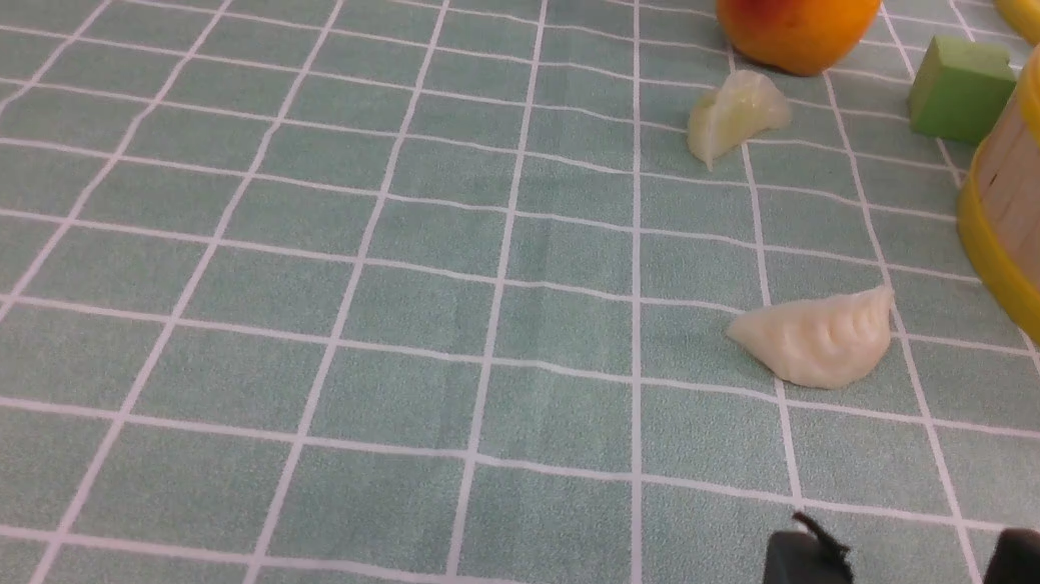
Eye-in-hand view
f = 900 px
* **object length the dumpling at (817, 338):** 1.8 in
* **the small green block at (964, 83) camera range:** 15.8 in
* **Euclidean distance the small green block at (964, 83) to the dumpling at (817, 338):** 7.3 in
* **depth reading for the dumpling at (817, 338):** 11.5 in
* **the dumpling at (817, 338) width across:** 1.2 in
